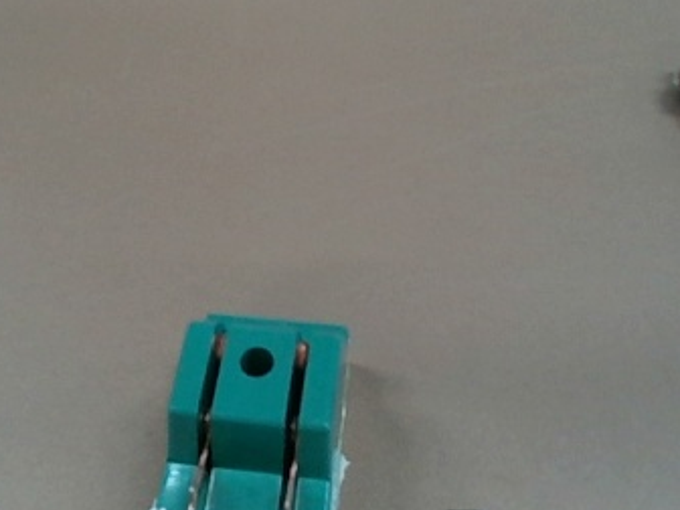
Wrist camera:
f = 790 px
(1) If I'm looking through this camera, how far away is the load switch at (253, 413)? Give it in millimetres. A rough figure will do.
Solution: 189 mm
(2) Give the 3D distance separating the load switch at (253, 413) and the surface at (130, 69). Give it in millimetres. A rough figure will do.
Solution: 209 mm
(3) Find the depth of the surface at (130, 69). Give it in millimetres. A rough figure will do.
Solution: 343 mm
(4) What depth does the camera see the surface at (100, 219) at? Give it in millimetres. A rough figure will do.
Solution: 289 mm
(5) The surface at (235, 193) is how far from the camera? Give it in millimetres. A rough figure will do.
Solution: 298 mm
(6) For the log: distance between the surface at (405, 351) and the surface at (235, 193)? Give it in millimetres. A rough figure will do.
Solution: 92 mm
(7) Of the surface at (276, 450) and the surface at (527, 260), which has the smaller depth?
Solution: The surface at (276, 450)
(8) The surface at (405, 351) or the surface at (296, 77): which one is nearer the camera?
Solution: The surface at (405, 351)
